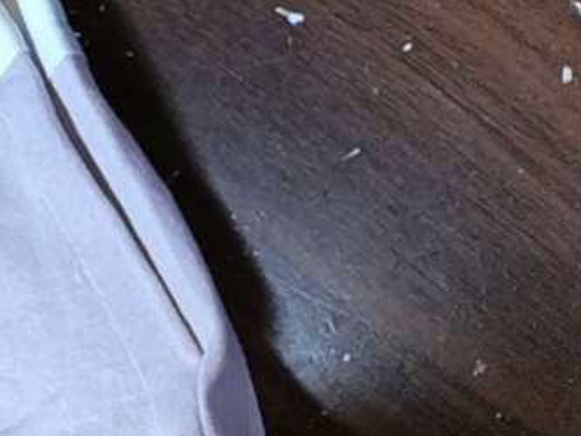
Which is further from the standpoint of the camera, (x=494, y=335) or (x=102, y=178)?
(x=102, y=178)

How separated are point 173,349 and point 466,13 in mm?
77

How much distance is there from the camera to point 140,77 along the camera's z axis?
0.370 ft

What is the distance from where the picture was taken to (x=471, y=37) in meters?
0.091

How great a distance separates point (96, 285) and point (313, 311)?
43 millimetres

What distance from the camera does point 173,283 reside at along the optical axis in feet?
0.340

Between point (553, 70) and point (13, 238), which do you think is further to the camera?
point (13, 238)

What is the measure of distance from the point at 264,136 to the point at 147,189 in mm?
24

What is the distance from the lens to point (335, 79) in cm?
9.9

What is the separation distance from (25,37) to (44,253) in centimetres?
5.0

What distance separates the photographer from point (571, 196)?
3.37 inches

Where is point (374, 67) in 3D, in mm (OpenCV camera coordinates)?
(14, -25, 97)

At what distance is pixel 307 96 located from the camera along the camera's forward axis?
3.97 inches

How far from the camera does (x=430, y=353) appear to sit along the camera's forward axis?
93 mm

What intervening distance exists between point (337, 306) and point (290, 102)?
0.117 feet

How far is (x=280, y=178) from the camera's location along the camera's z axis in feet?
0.335

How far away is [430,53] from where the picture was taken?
0.093 m

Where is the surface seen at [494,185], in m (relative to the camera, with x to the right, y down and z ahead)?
(0.032, -0.005, 0.090)

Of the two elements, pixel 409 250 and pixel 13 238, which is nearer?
pixel 409 250

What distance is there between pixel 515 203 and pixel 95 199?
0.076m

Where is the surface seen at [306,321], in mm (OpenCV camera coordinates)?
(3, 18, 100)
